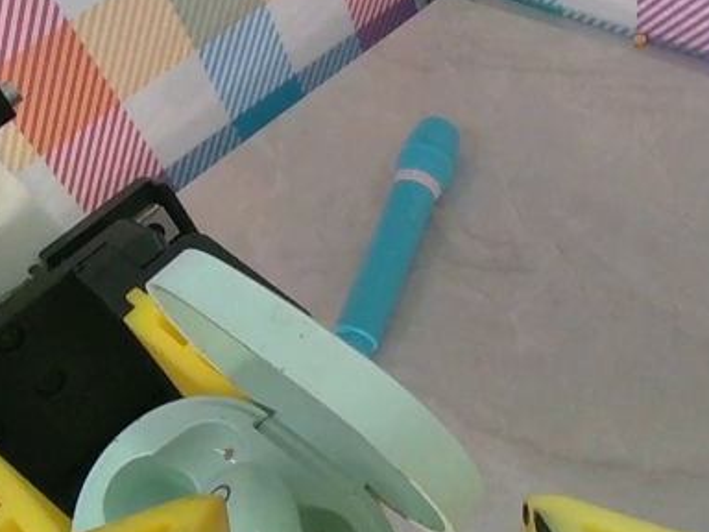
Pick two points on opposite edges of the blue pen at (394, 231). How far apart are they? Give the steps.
Real span ≈ 3.3 cm
Edges: (377, 224), (419, 242)
Apparent span = √((419 − 377)² + (242 − 224)²) = 46 px
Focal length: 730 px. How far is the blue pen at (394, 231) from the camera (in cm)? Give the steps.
Depth = focal length × real span ÷ apparent span = 730 × 3.3 ÷ 46 = 52.4 cm
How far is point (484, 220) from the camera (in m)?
0.551
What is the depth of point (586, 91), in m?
0.615
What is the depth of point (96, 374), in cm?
17.3
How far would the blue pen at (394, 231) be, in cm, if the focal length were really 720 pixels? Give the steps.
Depth = focal length × real span ÷ apparent span = 720 × 3.3 ÷ 46 = 51.7 cm
